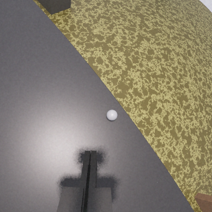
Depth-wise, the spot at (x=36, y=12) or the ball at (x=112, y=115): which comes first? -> The ball at (x=112, y=115).
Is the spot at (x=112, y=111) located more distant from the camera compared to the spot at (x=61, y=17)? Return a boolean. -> False
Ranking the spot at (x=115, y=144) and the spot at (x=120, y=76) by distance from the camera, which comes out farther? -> The spot at (x=120, y=76).
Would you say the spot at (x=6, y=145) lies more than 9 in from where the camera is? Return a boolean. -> True
